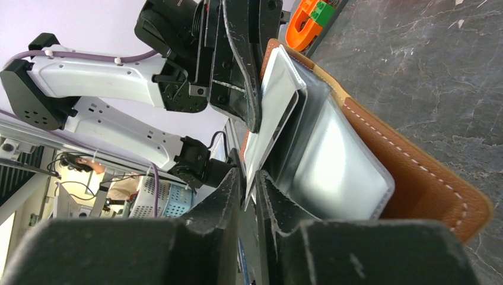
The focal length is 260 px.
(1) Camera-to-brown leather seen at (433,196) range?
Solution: about 77 millimetres
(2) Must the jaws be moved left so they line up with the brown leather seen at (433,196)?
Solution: no
